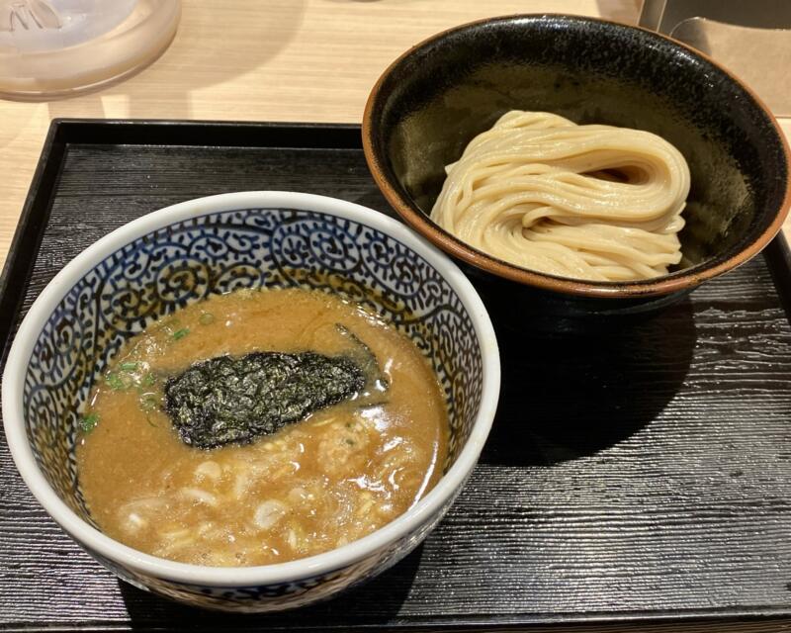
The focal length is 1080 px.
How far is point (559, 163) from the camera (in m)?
0.397
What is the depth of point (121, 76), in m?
0.481
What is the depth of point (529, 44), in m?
0.396
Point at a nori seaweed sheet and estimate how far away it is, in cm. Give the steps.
Position in the image: (255, 394)
Edge pixels: (166, 411), (362, 372)
Apparent size = sqrt((362 - 166)^2 + (411 - 372)^2) = 200 px
True size ≈ 6.1 cm
Depth = focal length * true size / apparent size = 1080 * 6.1 / 200 = 32.9 cm
